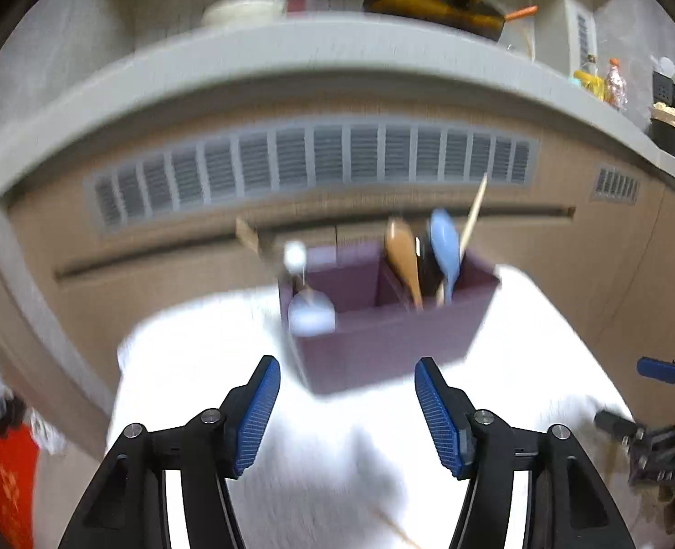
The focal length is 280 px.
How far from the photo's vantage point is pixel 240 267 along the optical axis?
0.325 m

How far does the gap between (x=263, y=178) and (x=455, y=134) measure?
0.219 meters

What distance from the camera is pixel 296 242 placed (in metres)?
0.325

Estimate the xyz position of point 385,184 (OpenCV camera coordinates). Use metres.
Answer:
(0.053, -0.100, 0.297)

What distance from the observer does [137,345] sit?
30.7 centimetres

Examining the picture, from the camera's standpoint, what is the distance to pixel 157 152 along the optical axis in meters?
0.226

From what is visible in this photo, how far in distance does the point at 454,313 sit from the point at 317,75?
0.252 m

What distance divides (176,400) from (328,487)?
0.180 metres

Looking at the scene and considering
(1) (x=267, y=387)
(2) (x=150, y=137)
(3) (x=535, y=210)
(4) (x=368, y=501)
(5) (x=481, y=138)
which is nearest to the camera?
(1) (x=267, y=387)

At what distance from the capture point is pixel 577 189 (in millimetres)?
342

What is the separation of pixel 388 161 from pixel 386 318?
18.0 centimetres

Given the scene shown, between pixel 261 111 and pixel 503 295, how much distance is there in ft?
1.253

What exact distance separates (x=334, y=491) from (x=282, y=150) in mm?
312

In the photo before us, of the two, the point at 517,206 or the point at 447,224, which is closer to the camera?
the point at 447,224

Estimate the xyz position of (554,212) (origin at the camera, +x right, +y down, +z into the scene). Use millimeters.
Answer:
(377, -114, 371)

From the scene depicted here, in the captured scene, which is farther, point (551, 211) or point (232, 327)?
point (551, 211)

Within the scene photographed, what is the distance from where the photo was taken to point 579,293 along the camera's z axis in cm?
51.4

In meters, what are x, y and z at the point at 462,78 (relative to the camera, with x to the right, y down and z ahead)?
(0.126, -0.204, 0.215)

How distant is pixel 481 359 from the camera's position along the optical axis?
0.271 meters

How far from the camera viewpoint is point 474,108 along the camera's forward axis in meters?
0.258

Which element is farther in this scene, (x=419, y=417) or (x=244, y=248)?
(x=244, y=248)

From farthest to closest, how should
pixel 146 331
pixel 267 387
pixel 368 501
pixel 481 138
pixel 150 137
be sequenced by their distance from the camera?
pixel 146 331 → pixel 481 138 → pixel 150 137 → pixel 368 501 → pixel 267 387

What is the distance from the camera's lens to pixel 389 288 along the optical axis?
25.7 centimetres
